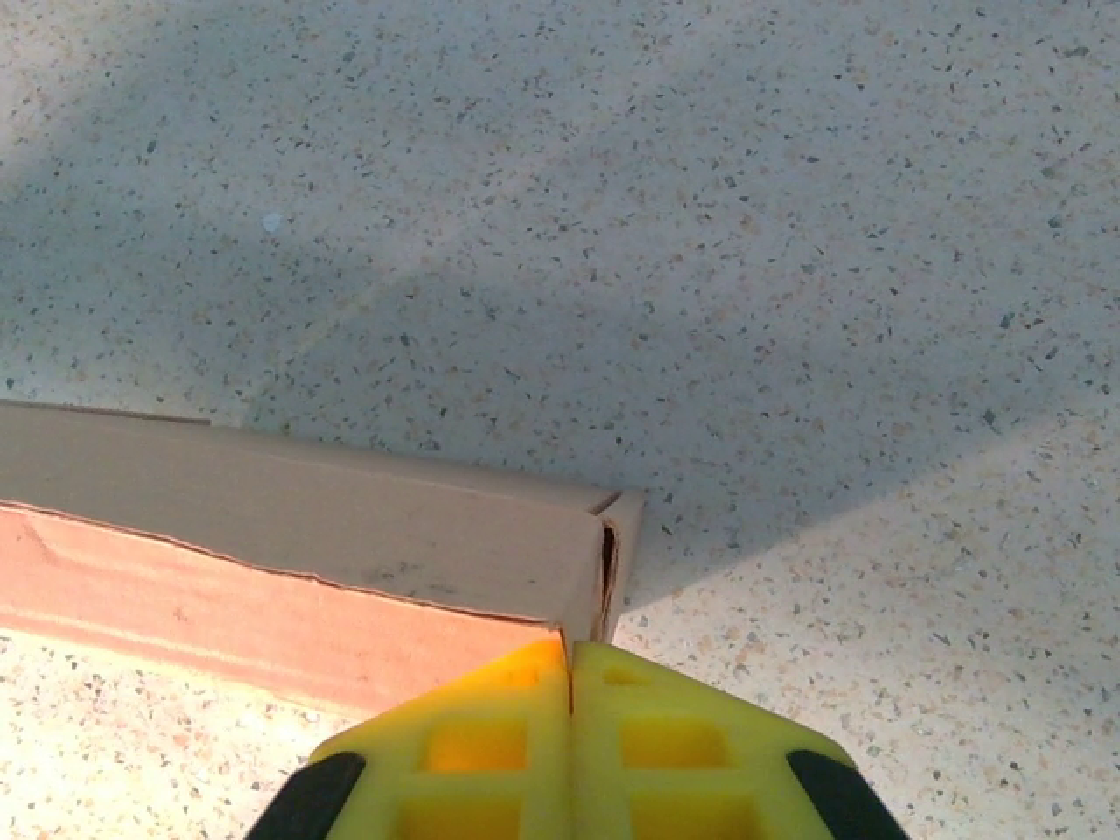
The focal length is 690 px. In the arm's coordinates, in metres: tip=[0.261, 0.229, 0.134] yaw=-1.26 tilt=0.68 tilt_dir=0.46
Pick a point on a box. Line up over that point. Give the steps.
Box: pixel (340, 578)
Going straight down, the gripper lands at: (619, 623)
Offset right in the picture ≈ -0.037 m
Offset up in the picture ≈ 0.014 m
Picture right, in the arm's axes = (cos(yaw), sin(yaw)) = (cos(-1.26), sin(-1.26)) = (0.306, -0.952)
Picture up, in the arm's axes = (-sin(yaw), cos(yaw)) = (0.952, 0.306)
Move = offset right × picture right + offset up × picture up = -0.037 × (0.306, -0.952) + 0.014 × (0.952, 0.306) = (0.002, 0.040) m
Goal = tip + move = (0.261, 0.229) + (0.002, 0.040) = (0.263, 0.269) m
Distance to move = √(0.002² + 0.040²) = 0.040 m
Lined up before the move (within 0.02 m)? 0.040 ≥ 0.02, so no
